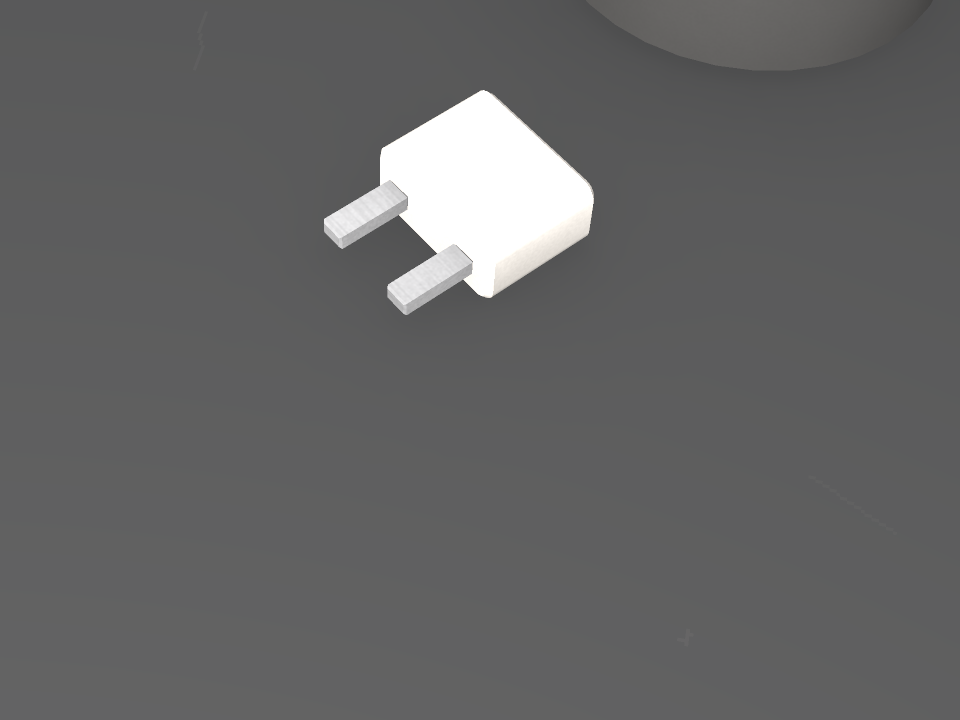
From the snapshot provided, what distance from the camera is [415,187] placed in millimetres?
380

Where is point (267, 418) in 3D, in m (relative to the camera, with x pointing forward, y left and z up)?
(0.365, 0.043, -0.012)

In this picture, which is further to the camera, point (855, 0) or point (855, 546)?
point (855, 0)

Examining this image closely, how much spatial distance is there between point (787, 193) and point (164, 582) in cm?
16.5

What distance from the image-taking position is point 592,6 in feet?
1.408

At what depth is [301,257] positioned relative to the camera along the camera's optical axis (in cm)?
38.8

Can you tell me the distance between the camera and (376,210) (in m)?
0.382

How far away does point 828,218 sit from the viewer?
0.401 metres

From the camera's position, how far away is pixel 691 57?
1.380 ft

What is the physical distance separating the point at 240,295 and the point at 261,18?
0.269ft

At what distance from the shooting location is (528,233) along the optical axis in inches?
14.71

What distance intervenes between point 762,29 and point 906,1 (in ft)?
0.122

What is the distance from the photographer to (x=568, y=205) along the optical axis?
0.378 m

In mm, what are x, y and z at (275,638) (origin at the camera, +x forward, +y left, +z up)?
(337, 39, -52)

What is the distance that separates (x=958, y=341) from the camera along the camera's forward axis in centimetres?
38.3

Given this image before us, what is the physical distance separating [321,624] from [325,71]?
14.2 centimetres

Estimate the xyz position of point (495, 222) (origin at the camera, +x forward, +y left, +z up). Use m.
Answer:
(0.373, -0.003, 0.029)

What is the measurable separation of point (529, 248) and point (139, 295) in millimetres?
83

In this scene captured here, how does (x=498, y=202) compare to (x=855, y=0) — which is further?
(x=855, y=0)

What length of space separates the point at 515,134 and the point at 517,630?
11.0 cm

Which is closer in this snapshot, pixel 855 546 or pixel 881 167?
pixel 855 546
